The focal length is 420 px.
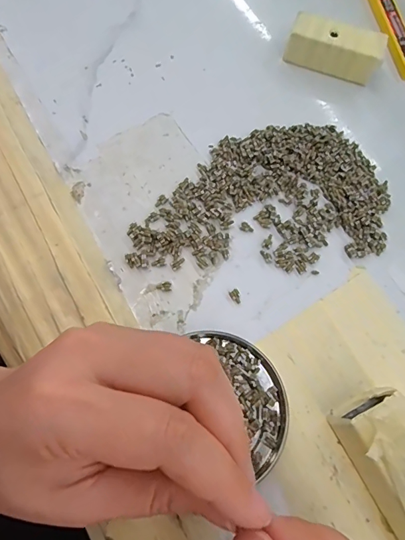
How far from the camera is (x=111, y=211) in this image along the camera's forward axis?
263 millimetres

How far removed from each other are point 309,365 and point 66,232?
0.528ft

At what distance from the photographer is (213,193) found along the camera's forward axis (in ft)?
0.867

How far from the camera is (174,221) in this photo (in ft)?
0.846

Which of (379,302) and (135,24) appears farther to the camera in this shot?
(135,24)

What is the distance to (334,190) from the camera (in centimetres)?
27.0

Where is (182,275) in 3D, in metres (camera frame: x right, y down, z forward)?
(-0.012, 0.003, 0.250)

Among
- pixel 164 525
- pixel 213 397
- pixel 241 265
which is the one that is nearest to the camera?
pixel 213 397

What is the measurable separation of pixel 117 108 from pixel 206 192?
9.1cm

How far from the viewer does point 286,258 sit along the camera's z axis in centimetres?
25.5

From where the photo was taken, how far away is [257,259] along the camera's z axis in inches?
10.10

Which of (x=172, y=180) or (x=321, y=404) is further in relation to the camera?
(x=172, y=180)

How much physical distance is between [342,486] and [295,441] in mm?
31

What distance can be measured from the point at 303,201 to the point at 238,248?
53 millimetres

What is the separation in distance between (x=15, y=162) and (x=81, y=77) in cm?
8.1

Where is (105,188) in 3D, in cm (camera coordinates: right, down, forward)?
(-6.2, -5.3, 26.8)

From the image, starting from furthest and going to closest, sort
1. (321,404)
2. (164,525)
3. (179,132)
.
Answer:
(179,132) > (321,404) > (164,525)

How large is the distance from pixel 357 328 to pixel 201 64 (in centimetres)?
21.6

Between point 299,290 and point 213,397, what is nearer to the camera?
point 213,397

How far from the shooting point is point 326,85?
12.07 inches

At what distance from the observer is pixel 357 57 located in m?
0.287

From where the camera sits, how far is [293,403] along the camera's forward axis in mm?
229

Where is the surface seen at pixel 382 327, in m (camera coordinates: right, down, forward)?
(0.105, 0.033, 0.247)
